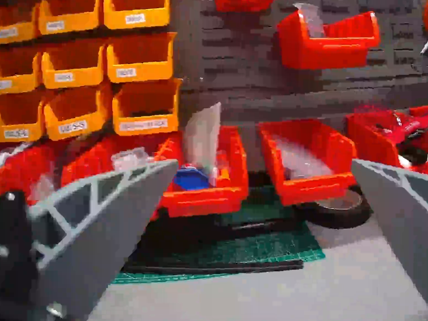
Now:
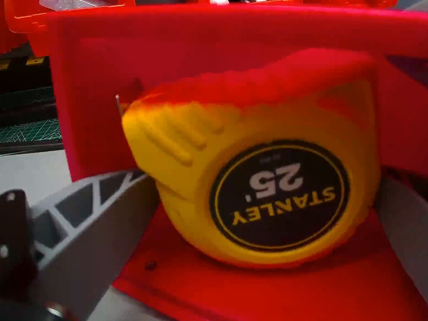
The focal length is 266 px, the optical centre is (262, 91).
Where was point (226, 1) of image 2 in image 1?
[410, 162]
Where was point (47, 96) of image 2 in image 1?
hidden
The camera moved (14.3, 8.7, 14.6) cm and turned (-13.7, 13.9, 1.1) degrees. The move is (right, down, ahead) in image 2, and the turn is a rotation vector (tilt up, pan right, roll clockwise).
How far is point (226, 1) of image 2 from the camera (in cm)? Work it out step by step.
Match in image 1: (410, 162)
Lens distortion: too large to triangulate
Depth by eye ≈ 24.6 cm
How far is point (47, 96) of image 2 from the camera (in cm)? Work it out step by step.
Match in image 1: hidden, so can't triangulate
Depth by eye ≈ 34.0 cm
